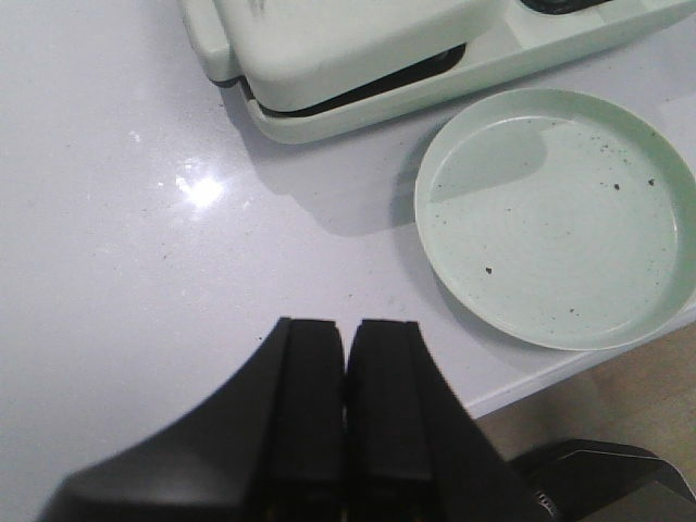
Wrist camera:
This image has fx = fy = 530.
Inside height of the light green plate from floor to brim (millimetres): 15
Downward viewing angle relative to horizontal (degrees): 70
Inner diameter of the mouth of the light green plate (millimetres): 176
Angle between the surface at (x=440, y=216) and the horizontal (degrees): 1
